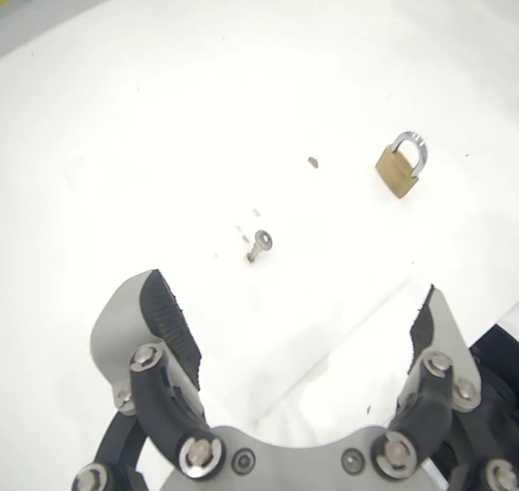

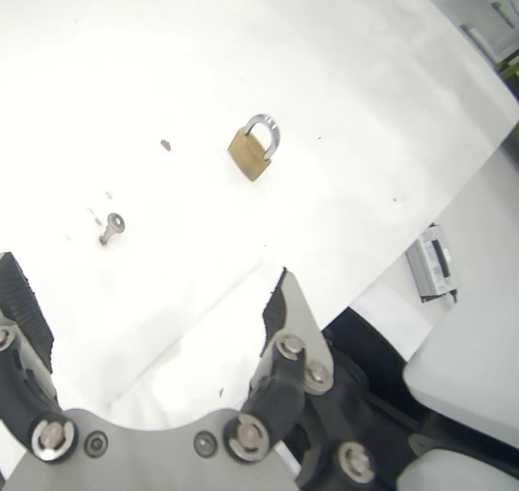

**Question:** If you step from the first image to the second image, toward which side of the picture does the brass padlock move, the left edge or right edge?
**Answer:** Left edge

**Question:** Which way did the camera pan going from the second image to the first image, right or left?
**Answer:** Left

